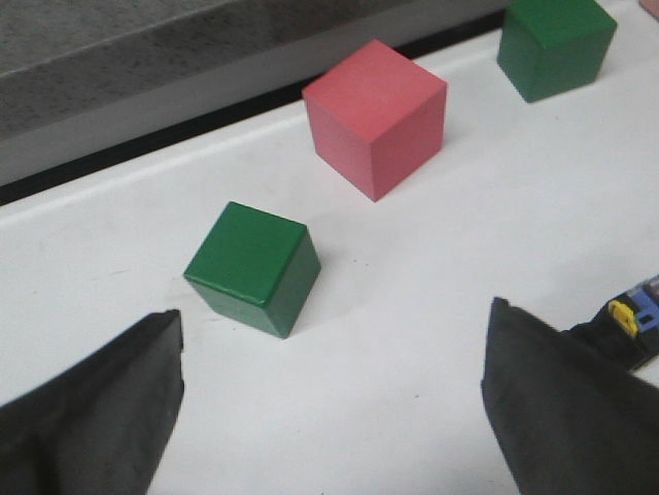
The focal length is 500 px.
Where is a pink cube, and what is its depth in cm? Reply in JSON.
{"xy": [376, 107], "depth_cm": 28.3}
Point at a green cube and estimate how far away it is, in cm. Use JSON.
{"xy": [254, 268], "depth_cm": 25.2}
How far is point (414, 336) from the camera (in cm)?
27.4
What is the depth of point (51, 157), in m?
0.356
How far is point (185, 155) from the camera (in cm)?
36.6
